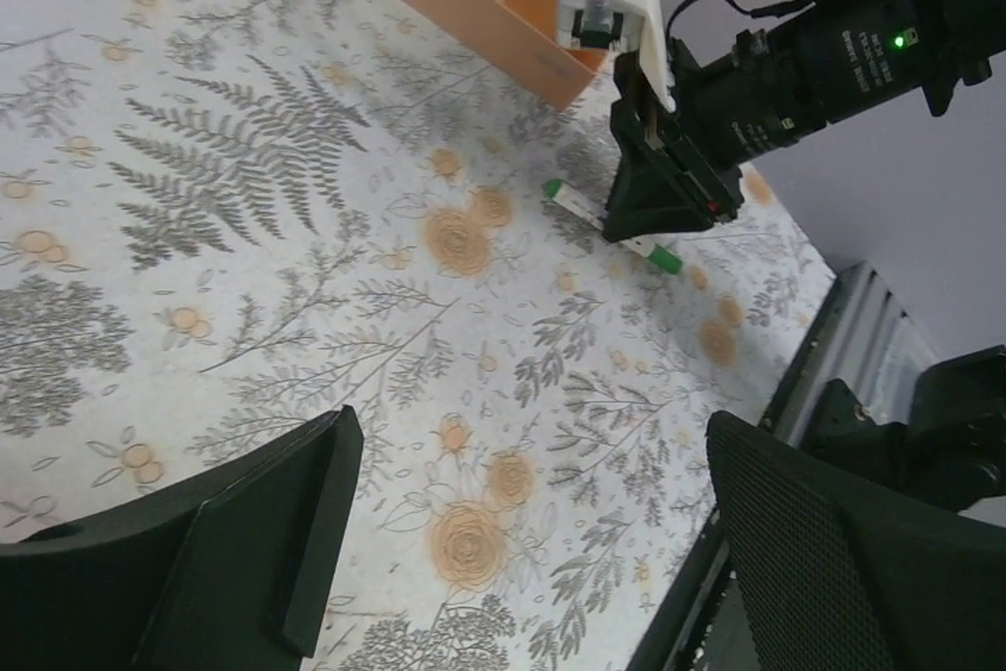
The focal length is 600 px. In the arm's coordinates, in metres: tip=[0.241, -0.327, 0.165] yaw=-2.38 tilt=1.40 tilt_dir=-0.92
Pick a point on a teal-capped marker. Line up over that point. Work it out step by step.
Teal-capped marker: at (562, 195)
Where the gripper would land: (341, 522)
Gap right in the image ≈ 0.107 m
Gap up in the image ≈ 0.223 m
Image right, in the arm's axes = (cos(yaw), sin(yaw)) = (cos(-2.38), sin(-2.38)) = (-0.724, -0.690)
Image up, in the arm's axes = (-sin(yaw), cos(yaw)) = (0.690, -0.724)
Move = gap right × image right + gap up × image up = 0.107 × (-0.724, -0.690) + 0.223 × (0.690, -0.724) = (0.076, -0.235) m
New position = tip + move = (0.241, -0.327) + (0.076, -0.235) = (0.317, -0.562) m
Distance to move = √(0.076² + (-0.235)²) = 0.247 m
Already lined up (within 0.02 m)? 0.247 ≥ 0.02, so no
